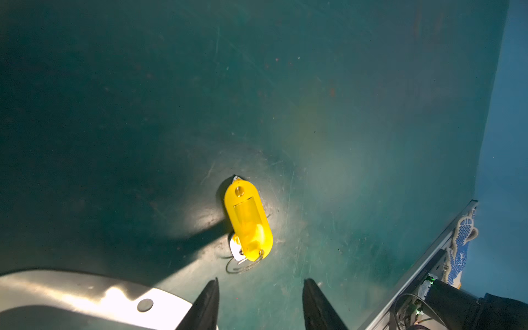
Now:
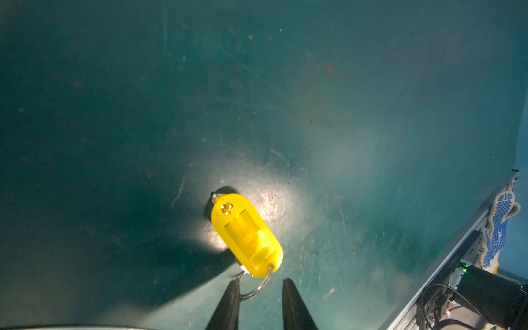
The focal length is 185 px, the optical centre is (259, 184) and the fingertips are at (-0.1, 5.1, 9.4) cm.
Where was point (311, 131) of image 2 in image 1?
[313, 139]
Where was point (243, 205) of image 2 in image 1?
[252, 192]
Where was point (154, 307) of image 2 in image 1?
[173, 271]
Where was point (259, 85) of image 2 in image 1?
[278, 97]
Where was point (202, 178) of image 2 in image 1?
[227, 164]
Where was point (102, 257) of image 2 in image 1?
[142, 219]
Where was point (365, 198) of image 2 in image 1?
[351, 204]
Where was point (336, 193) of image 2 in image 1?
[329, 196]
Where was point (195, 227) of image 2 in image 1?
[214, 205]
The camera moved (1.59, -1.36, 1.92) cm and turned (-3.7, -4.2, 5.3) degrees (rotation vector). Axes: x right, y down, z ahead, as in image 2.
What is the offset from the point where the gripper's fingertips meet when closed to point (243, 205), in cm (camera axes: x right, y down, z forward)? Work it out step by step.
In image 1: (252, 192)
Lens distortion: small
Corrected for the turn = (252, 192) rotated by (3.7, 4.2, -5.3) degrees = (266, 180)
Disparity in y = 180 - 205 = -25 px
Pixels from centre = 180 - 184 = -4 px
Depth = (focal length * move down - pixels from centre * move ahead) / disparity = (185 * (-1.36) - (-4) * 1.92) / (-25) = (-251.6 - (-7.68)) / (-25) = -243.92 / (-25) = 9.8 cm
Right of the camera = (x - centre x) * depth / focal length = (243 - 259) * 9.8 / 185 = -0.8 cm
Down from the camera = (y - centre y) * depth / focal length = (205 - 184) * 9.8 / 185 = 1.1 cm
Offset = (right, down, depth) - fingertips = (-0.8, 1.1, 9.8) - (-0.1, 5.1, 9.4) = (-0.7, -4.0, 0.4) cm
If I closed now, would that point be between the fingertips? no
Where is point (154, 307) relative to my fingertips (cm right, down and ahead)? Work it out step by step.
In image 1: (173, 271)
Lens distortion: small
Corrected for the turn = (173, 271) rotated by (3.7, 4.2, -5.3) degrees = (198, 261)
Disparity in y = 261 - 307 = -46 px
Pixels from centre = 261 - 184 = 77 px
Depth = (focal length * move down - pixels from centre * move ahead) / disparity = (185 * (-1.36) - 77 * 1.92) / (-46) = (-251.6 - 147.84) / (-46) = -399.44 / (-46) = 8.7 cm
Right of the camera ~ -4.9 cm
Down from the camera ~ 5.4 cm
Offset = (right, down, depth) - fingertips = (-4.9, 5.4, 8.7) - (-0.1, 5.1, 9.4) = (-4.8, 0.3, -0.7) cm
If I closed now, would that point be between the fingertips? maybe
